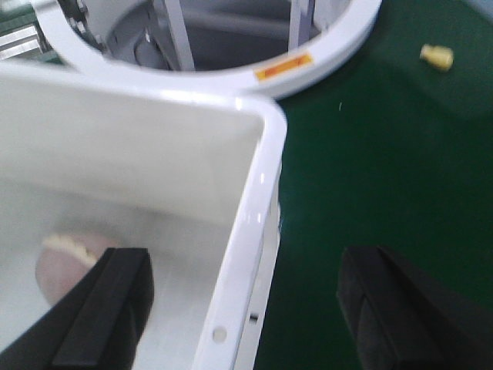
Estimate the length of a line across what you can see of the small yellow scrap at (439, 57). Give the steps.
Actual size ≈ 5.0 cm
Opposite edges: (421, 51), (453, 62)
Apparent size = √((453 - 421)² + (62 - 51)²) = 34 px
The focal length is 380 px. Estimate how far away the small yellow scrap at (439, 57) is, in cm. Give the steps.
Distance from the camera = focal length × actual size / apparent size = 380 × 5.0 / 34 = 55.9 cm
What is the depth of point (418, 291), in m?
0.084
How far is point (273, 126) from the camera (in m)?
0.239
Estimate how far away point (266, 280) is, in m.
0.398
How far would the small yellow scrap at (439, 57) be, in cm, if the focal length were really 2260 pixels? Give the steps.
Distance from the camera = focal length × actual size / apparent size = 2260 × 5.0 / 34 = 332.4 cm
